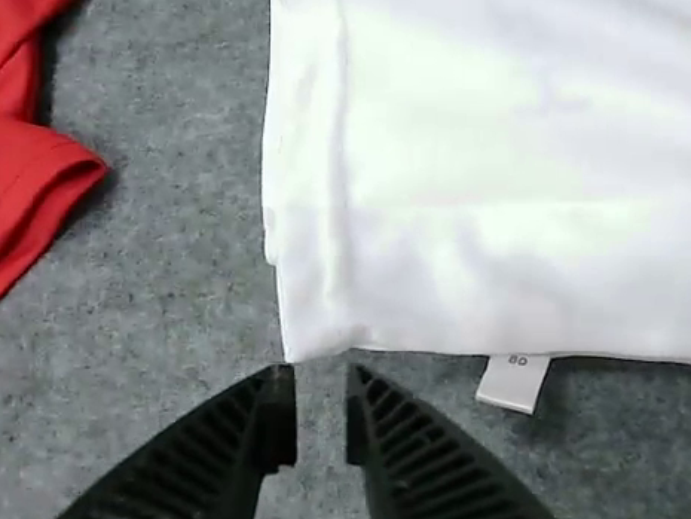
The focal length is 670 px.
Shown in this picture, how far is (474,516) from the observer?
0.089m

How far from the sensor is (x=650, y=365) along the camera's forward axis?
0.541 feet

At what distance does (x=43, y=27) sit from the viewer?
262mm

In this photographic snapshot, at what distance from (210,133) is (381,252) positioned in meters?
0.079

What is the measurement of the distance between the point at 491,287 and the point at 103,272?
0.128 meters

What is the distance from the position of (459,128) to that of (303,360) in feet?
0.254

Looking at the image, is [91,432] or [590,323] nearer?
[590,323]

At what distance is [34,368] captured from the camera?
223 millimetres

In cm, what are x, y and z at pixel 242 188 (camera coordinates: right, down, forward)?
(-3.3, -2.3, 21.5)

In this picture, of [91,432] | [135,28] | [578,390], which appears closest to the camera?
[578,390]

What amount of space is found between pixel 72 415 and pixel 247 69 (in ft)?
0.415

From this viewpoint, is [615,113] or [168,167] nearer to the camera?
[615,113]

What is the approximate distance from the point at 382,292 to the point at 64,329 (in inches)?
4.43

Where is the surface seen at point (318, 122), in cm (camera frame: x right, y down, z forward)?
(-0.8, -4.1, 20.0)

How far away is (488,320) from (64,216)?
14.5 cm

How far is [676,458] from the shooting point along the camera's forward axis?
15.8 cm

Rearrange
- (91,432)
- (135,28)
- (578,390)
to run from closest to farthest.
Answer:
(578,390) → (91,432) → (135,28)

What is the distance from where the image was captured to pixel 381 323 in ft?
0.591

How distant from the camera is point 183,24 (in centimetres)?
24.1

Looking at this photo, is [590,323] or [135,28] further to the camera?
[135,28]

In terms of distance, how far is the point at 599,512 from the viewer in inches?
6.31

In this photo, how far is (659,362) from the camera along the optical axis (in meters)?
0.165

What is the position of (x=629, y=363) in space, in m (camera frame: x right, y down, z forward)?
(0.069, 0.025, 0.167)
